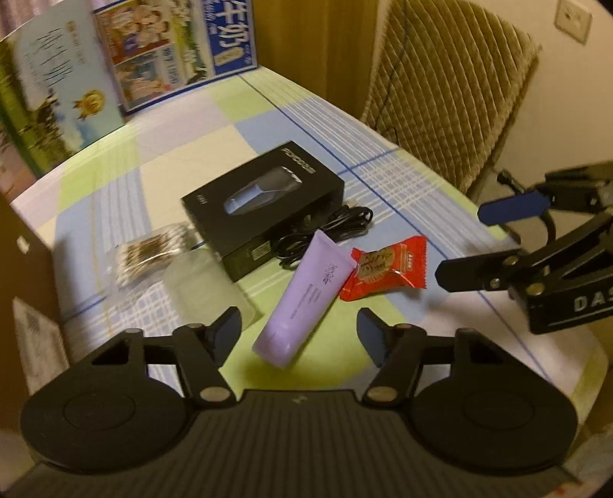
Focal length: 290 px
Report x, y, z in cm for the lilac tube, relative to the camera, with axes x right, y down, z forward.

(1.9, 1.9, 21.7)

